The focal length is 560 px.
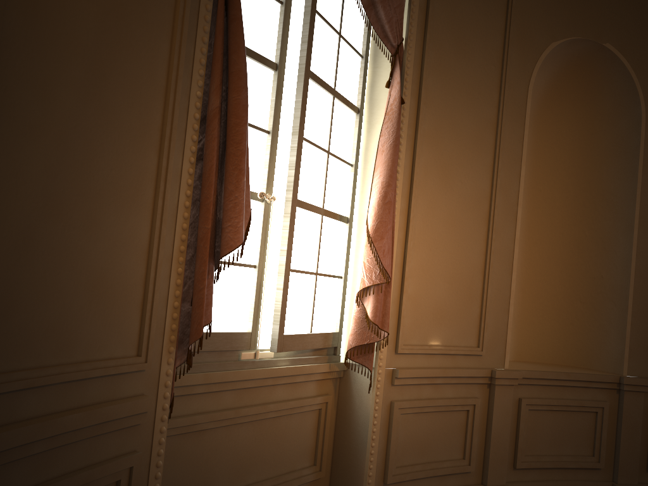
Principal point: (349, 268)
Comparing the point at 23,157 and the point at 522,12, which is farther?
the point at 522,12

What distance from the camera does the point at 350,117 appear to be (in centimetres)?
309

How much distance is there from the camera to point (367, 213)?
9.64ft

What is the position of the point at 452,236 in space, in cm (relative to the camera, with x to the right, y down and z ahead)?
(61, -19, 333)

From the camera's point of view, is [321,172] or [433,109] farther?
[433,109]

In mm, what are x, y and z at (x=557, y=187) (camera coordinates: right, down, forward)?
(1568, -613, 4232)

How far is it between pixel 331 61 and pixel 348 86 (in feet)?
0.70

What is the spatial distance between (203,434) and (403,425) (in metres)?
1.19

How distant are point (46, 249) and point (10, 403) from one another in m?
0.39

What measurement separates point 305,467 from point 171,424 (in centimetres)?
98

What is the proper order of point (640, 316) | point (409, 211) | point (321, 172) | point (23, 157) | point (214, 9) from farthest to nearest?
point (640, 316) > point (409, 211) > point (321, 172) > point (214, 9) > point (23, 157)

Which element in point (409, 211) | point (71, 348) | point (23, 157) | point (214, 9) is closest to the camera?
point (23, 157)

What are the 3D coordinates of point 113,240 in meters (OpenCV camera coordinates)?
(-0.70, -0.08, 1.66)

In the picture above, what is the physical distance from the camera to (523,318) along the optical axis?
13.7ft

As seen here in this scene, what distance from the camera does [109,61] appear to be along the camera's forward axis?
1591mm

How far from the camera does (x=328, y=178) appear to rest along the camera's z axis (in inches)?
115

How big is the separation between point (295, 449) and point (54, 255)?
1811 millimetres

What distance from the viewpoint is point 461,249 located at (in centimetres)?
338

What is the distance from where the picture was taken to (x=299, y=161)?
2.62 meters

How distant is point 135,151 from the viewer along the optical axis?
1.71 metres

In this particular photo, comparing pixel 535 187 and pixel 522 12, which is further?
pixel 535 187

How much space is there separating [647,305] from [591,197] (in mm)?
879

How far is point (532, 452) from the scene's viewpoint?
144 inches
